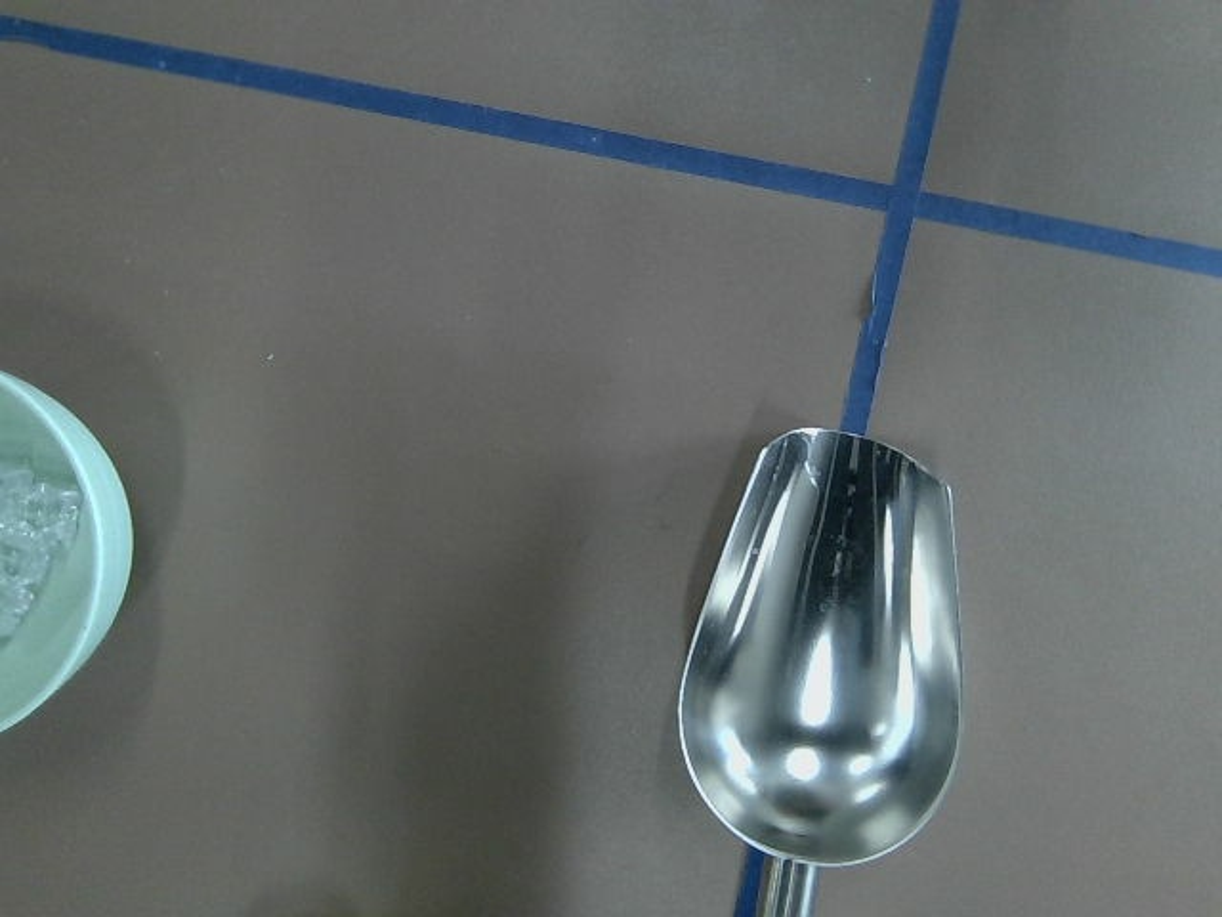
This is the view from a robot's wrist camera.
[request] I need the length of the empty scoop. Give it in cm. Roughly is fine. Don't use digits.
[reply] fifteen centimetres
[request] Hey, how wide's the empty scoop in cm? Roughly is fine. Don't use digits.
[reply] ten centimetres
[request] what is distance of the empty scoop to the camera
Give it in cm. Roughly is fine. Don't use digits.
[reply] thirty-one centimetres
